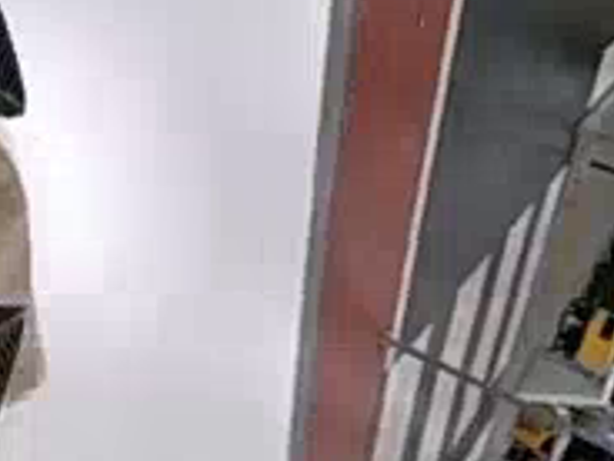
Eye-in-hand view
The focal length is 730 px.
Need depth of the surface at [498, 51] from the camera.
Answer:
3.767 metres
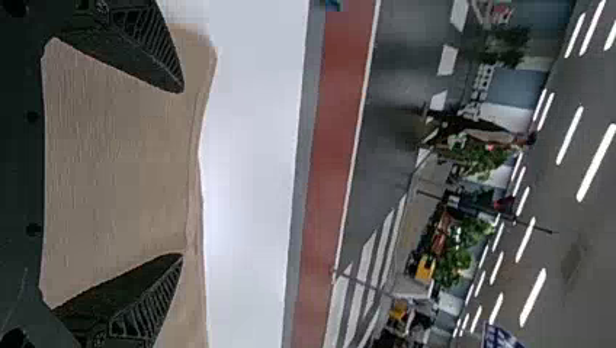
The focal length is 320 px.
Need depth of the surface at [507, 251] from the camera.
Answer:
9.154 metres
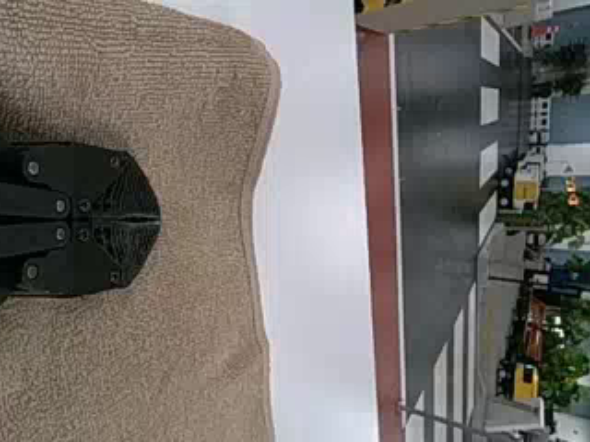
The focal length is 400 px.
Need depth of the surface at [386, 312] from the camera.
Answer:
2.741 metres
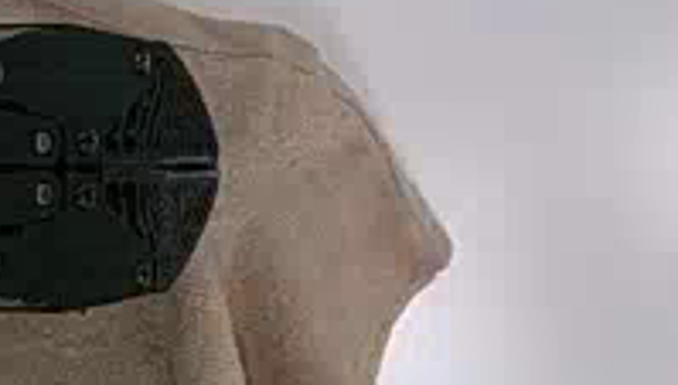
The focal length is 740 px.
Need depth of the surface at [434, 236] from the camera.
Answer:
0.387 metres
